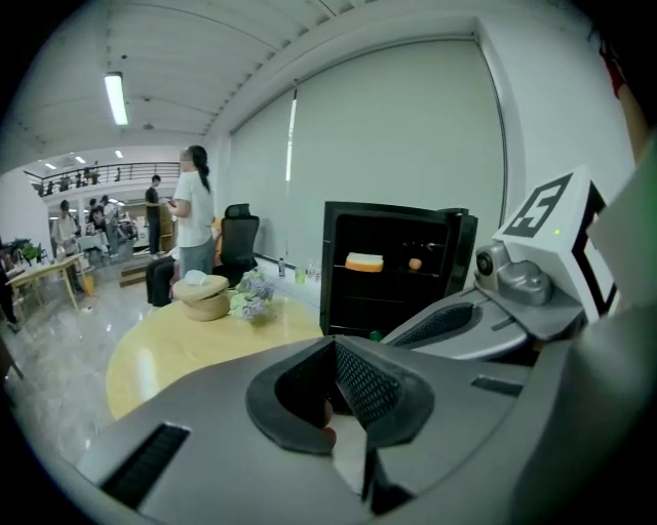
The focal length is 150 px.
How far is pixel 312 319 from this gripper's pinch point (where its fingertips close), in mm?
389

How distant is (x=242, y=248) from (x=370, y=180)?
1.472 meters

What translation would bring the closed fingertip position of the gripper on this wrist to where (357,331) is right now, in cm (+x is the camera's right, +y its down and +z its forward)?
(8.3, 17.8, 36.2)

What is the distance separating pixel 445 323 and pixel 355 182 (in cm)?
117.9

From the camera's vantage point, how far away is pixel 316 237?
1429 millimetres

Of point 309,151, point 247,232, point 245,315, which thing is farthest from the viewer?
point 247,232

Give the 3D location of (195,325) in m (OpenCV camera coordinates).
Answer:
(-0.394, 0.192, 0.352)

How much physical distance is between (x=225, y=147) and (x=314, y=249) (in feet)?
8.893

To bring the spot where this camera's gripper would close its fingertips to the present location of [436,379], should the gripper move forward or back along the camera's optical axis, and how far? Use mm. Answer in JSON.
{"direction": "back", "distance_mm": 64}

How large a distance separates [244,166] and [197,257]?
1726mm

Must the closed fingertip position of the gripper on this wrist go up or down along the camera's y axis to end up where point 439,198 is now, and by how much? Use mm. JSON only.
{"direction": "up", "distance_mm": 433}

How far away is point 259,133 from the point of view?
5.383 ft

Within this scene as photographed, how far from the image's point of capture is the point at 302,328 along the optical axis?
1.387 ft

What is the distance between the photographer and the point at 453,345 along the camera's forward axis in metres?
0.070

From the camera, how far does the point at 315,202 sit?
134.6 centimetres

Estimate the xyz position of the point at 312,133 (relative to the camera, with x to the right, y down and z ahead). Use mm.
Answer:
(-157, -1174, 1196)

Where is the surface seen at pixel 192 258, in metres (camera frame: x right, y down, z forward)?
(-1.024, -0.011, 0.938)

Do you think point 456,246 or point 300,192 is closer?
point 456,246

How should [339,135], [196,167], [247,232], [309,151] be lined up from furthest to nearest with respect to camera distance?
[247,232], [309,151], [339,135], [196,167]

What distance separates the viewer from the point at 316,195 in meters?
1.324

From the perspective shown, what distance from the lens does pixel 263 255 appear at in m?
2.057

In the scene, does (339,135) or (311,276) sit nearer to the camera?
(339,135)

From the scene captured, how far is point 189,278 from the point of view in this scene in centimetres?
39.7

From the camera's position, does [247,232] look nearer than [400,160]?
No

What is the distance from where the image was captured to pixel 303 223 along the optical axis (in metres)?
1.487

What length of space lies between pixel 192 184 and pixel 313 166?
977 millimetres

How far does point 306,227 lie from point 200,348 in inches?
51.60
